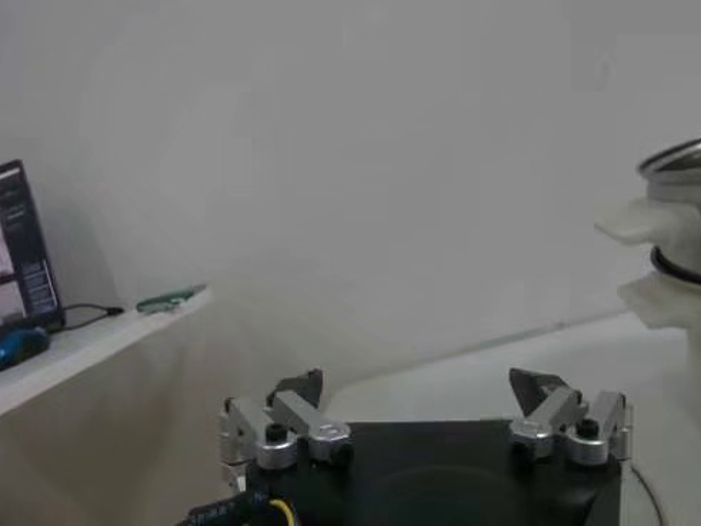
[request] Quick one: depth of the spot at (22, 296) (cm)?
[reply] 73.5 cm.
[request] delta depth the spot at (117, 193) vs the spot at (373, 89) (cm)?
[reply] 13.0 cm.
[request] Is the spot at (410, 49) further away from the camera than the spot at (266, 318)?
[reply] No.
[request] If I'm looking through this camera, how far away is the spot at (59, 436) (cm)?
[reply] 89.9 cm.
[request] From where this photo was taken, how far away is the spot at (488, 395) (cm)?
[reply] 53.1 cm.
